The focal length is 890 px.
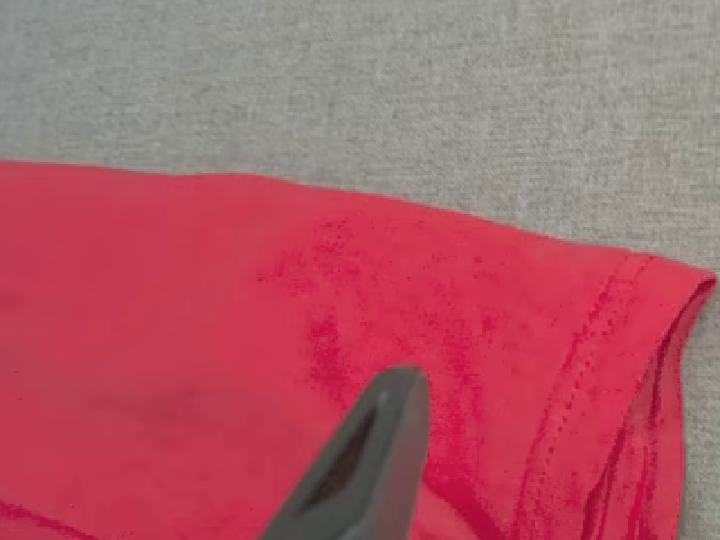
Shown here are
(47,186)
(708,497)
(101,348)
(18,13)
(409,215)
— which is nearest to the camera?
(708,497)

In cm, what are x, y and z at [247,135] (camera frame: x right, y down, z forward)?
(-3.2, -3.9, 27.6)

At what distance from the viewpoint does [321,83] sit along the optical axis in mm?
267

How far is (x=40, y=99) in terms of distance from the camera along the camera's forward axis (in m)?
0.333

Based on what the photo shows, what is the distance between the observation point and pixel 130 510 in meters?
0.247

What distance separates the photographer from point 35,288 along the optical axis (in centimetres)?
28.6

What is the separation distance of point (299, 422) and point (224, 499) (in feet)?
0.100

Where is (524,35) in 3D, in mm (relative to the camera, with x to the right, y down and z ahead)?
(43, -62, 235)

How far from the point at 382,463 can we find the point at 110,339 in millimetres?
185

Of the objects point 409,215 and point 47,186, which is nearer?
point 409,215

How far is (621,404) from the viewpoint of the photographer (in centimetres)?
17.9

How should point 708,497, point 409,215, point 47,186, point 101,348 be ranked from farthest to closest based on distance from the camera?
point 47,186, point 101,348, point 409,215, point 708,497

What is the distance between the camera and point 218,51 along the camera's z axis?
0.294 m

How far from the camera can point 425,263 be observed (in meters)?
0.215

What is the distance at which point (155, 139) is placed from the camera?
29.6 centimetres

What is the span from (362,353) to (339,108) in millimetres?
79

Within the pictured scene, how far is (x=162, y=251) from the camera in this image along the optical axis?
0.868 ft

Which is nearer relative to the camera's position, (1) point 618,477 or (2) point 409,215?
(1) point 618,477

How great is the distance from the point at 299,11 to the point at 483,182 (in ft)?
0.301

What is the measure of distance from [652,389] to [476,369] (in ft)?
0.132

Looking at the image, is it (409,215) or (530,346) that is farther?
(409,215)

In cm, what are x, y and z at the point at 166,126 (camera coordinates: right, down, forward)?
(-5.7, -4.3, 29.5)
